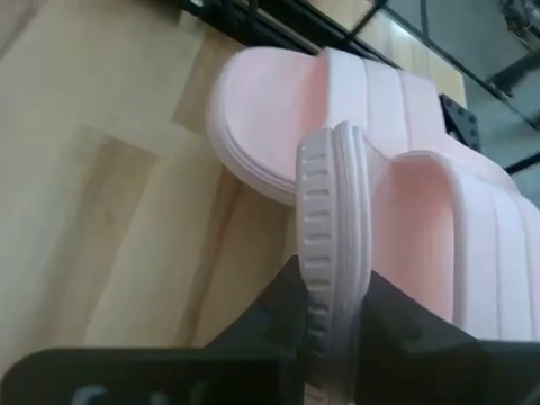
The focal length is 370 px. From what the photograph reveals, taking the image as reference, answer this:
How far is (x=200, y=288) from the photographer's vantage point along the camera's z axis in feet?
0.704

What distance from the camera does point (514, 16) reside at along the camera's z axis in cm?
366.4

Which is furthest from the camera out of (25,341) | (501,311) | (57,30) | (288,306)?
(57,30)

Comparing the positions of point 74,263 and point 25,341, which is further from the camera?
point 74,263

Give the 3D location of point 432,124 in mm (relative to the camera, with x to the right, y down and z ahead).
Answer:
(92, -44, 202)

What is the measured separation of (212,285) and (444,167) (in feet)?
0.480

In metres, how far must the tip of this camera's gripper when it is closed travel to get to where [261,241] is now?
0.140

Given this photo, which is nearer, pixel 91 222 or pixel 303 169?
pixel 303 169

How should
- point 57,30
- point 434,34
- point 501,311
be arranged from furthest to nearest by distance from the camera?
1. point 434,34
2. point 57,30
3. point 501,311

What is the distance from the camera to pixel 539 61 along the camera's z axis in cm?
343.1

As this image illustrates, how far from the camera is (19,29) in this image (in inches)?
8.69

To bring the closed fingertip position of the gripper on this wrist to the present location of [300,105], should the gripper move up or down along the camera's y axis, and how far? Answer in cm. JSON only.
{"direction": "up", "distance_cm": 7.4}

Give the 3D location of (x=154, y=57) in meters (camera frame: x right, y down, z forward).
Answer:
(-0.080, -0.100, 0.259)

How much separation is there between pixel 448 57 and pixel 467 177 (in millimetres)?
2921

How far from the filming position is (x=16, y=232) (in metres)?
0.182

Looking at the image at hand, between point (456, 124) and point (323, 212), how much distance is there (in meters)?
0.371

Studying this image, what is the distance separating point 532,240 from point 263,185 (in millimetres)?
119

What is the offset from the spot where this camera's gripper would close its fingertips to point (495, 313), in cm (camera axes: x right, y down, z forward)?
(5.5, 1.6, 0.3)

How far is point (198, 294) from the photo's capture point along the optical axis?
0.213 m

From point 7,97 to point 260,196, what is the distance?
15.4 cm

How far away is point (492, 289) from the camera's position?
0.372 feet

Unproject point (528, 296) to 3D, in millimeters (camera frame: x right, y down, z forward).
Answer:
(92, 34, 124)

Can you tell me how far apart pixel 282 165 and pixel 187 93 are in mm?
115

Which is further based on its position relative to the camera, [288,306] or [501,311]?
[501,311]

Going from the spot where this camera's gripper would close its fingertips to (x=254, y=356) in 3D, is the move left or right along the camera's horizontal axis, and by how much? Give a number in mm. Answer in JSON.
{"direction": "left", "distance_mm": 19}

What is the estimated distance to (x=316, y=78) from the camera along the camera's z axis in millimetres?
211

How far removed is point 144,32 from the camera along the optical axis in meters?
0.263
